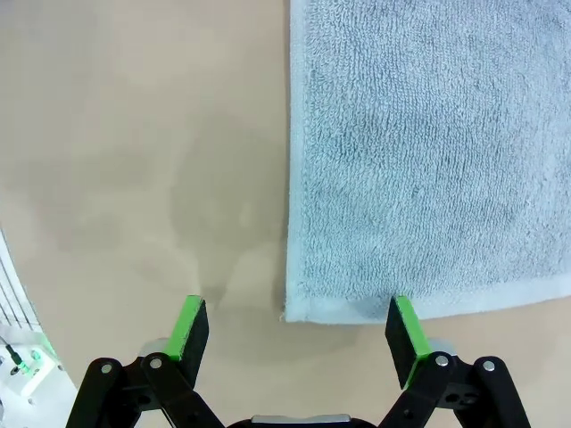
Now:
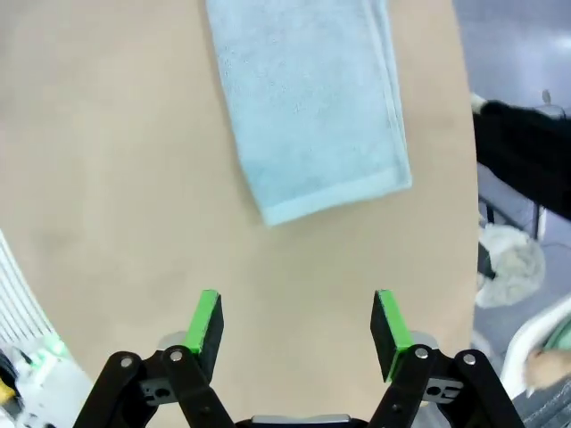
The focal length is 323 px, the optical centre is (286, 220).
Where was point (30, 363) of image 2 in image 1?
[18, 362]
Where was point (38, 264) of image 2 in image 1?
[59, 273]
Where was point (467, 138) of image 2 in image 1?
out of view
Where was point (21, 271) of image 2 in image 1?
[22, 272]
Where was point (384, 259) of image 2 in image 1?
out of view
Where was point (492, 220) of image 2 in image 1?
hidden
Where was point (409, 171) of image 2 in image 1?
out of view
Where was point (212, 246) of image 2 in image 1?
[464, 323]
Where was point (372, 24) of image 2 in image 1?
out of view
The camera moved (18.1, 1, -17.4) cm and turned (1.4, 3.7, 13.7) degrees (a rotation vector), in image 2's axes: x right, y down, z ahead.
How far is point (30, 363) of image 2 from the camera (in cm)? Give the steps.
Match in image 1: (18, 362)
Lens distortion: too large to triangulate
Estimated depth ≈ 46.4 cm
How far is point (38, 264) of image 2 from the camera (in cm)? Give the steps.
Match in image 1: (59, 273)
Lens distortion: too large to triangulate
Estimated depth ≈ 31.7 cm
